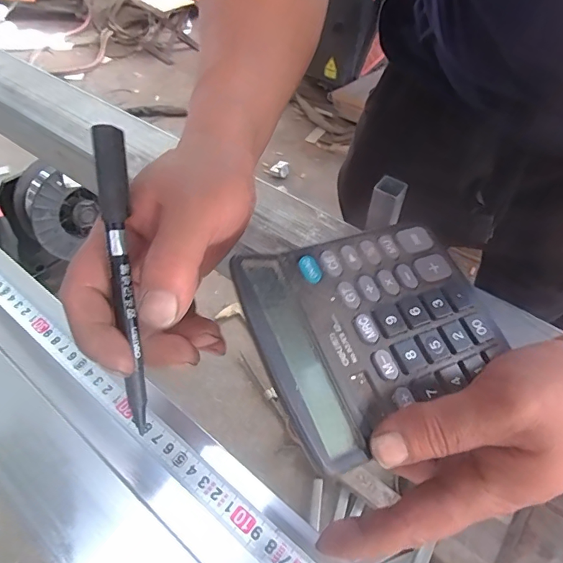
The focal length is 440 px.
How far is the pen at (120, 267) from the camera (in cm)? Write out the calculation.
Opposite edges: (106, 125), (138, 429)
Real size across the line of sight ≈ 14.6 cm
Apparent size = √((138 − 106)² + (429 − 125)²) = 306 px
Distance from the camera = focal length × real size / apparent size = 440 × 14.6 / 306 = 21.0 cm
